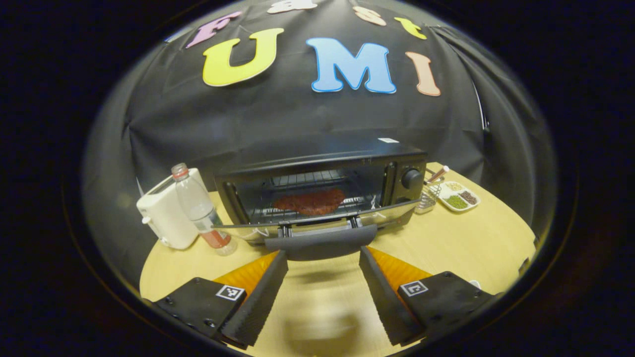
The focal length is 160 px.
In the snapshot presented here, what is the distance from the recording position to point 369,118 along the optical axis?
54.5cm

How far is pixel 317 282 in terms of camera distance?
221 millimetres

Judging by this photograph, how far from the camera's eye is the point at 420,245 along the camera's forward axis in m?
0.257

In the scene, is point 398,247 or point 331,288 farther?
point 398,247

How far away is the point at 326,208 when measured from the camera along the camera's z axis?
1.165ft

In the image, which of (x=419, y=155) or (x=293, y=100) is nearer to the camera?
(x=419, y=155)

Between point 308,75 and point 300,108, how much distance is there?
15.3cm

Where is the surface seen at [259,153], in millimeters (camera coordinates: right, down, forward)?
(-116, -66, 294)

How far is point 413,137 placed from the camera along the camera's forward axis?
0.601 m

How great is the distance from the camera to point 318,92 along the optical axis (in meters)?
0.482

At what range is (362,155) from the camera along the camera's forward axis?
218 mm

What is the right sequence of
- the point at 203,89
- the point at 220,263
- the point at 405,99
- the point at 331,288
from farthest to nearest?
the point at 405,99, the point at 203,89, the point at 220,263, the point at 331,288

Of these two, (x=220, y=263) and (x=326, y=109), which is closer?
(x=220, y=263)

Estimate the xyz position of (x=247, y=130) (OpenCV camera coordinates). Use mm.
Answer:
(-253, -212, 503)

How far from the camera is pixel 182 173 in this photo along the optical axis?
200mm

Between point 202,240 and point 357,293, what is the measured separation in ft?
1.316

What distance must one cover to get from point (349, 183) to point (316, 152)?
218 mm

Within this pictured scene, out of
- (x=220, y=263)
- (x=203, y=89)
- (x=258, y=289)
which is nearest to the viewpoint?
(x=258, y=289)

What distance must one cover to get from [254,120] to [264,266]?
53.6 centimetres

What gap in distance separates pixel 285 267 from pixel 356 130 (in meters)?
0.565

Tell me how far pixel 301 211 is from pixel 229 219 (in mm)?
229

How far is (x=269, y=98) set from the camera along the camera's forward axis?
0.466 metres

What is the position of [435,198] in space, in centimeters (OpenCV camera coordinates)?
(31.7, 4.9, 34.2)
